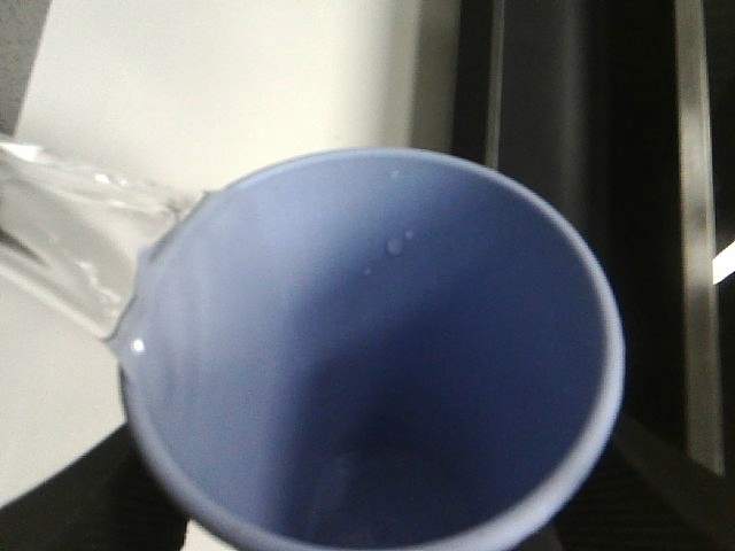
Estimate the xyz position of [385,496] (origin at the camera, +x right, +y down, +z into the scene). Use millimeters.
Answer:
(4, 71, 171)

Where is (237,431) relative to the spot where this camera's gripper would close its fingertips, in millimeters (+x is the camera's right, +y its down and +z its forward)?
(-31, 6, 11)

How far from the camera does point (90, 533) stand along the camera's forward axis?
6.7cm

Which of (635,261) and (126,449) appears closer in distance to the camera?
(126,449)

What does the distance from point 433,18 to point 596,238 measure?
200 millimetres

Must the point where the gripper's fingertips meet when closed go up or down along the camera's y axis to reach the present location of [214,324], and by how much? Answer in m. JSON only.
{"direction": "up", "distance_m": 0.019}

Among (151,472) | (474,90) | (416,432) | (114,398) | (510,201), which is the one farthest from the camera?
(114,398)

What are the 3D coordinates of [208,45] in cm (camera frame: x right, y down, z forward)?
(-12.1, -16.2, 42.0)

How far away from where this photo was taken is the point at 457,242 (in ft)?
0.455

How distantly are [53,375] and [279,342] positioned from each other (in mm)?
299

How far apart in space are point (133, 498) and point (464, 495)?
104 millimetres

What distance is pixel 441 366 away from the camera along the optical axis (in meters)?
0.156

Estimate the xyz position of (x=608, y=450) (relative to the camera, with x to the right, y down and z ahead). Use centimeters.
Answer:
(3.5, 2.7, 8.3)

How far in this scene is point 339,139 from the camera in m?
0.399

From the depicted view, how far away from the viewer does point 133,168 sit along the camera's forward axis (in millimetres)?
401

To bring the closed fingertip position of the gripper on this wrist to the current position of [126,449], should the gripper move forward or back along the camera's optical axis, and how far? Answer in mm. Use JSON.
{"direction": "back", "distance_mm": 32}

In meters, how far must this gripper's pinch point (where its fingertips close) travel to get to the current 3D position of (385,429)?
0.065

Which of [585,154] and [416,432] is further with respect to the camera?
[585,154]

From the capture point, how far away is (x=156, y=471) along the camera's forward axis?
7.5cm

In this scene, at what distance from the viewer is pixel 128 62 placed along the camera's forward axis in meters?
0.419

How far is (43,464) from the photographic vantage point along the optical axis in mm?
361

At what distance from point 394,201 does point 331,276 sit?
2.7 cm

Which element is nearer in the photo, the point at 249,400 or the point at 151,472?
the point at 151,472

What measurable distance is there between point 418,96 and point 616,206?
154 mm

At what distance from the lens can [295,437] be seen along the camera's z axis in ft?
0.513

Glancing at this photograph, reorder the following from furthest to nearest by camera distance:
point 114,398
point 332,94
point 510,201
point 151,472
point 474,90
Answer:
point 332,94, point 114,398, point 474,90, point 510,201, point 151,472

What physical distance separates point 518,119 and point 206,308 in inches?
10.52
